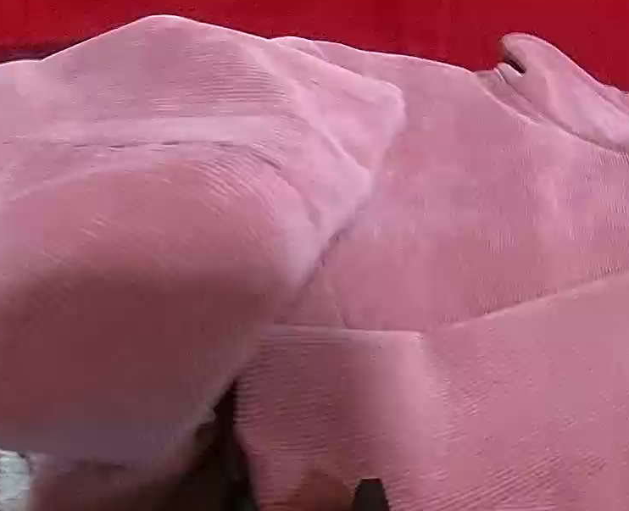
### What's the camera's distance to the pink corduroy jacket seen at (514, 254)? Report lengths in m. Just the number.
0.172

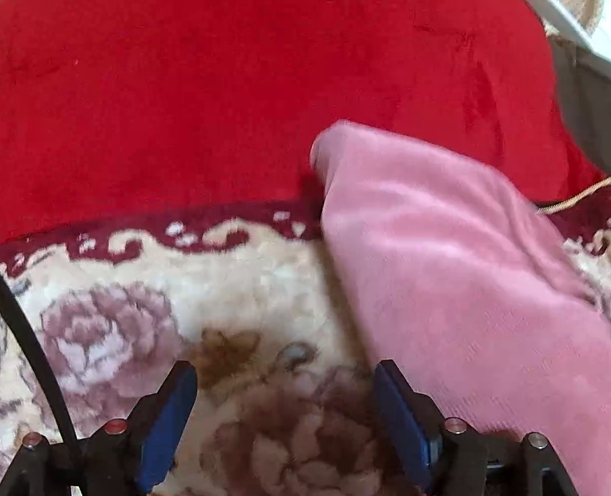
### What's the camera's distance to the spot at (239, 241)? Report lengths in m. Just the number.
0.276

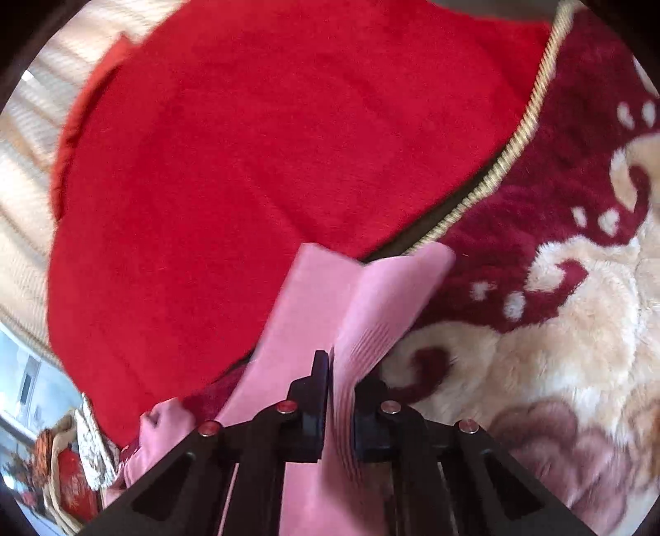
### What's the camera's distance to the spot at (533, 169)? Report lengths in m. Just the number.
0.123

